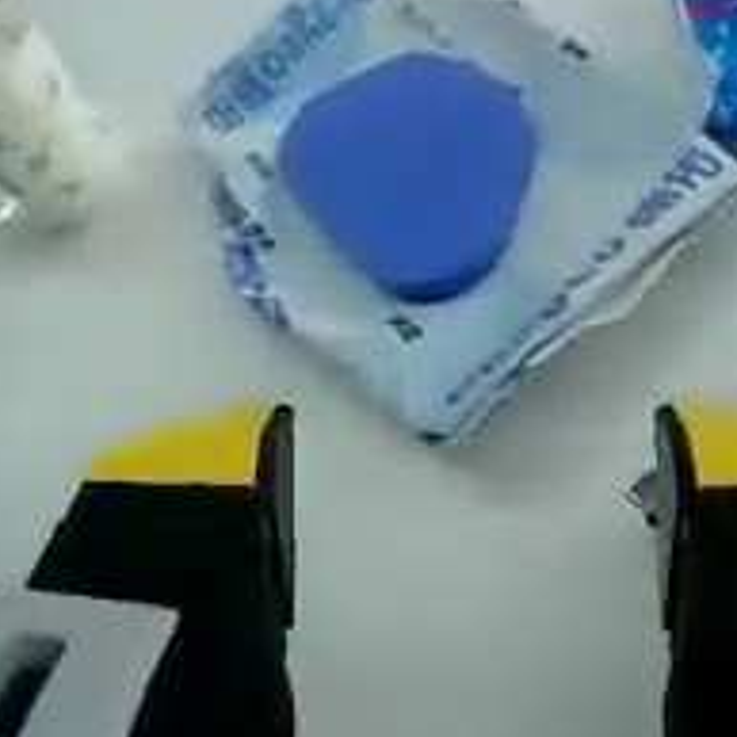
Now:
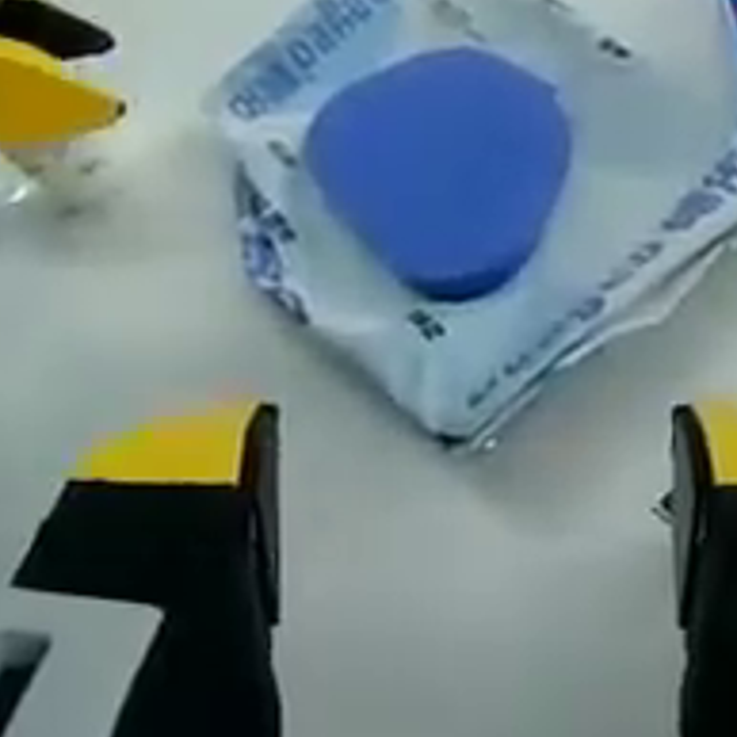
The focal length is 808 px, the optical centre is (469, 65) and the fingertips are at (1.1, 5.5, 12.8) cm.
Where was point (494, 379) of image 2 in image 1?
[470, 378]
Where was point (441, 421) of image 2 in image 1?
[421, 420]
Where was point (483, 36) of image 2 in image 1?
[447, 41]
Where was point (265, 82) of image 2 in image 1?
[239, 93]
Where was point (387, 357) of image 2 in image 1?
[369, 359]
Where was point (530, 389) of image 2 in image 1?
[503, 386]
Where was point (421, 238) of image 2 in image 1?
[395, 243]
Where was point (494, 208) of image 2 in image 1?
[463, 210]
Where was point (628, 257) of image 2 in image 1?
[593, 255]
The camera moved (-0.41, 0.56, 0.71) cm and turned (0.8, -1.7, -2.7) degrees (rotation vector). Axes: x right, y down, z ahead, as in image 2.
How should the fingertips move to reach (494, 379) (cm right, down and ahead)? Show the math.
Same point in image 1: (470, 378)
Lens distortion: too large to triangulate
Depth ≈ 17.6 cm
Right of the camera ≈ 0.6 cm
Down from the camera ≈ 7.2 cm
From the fingertips = (right, down, depth) − fingertips = (0.6, 7.2, 17.6) − (1.1, 5.5, 12.8) = (-0.5, 1.7, 4.8) cm
Would the fingertips close on that exact spot? no
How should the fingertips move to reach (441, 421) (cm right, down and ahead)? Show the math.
Same point in image 1: (421, 420)
Lens distortion: too large to triangulate
Depth ≈ 17.4 cm
Right of the camera ≈ -0.7 cm
Down from the camera ≈ 8.2 cm
From the fingertips = (right, down, depth) − fingertips = (-0.7, 8.2, 17.4) − (1.1, 5.5, 12.8) = (-1.8, 2.7, 4.6) cm
Would the fingertips close on that exact spot? no
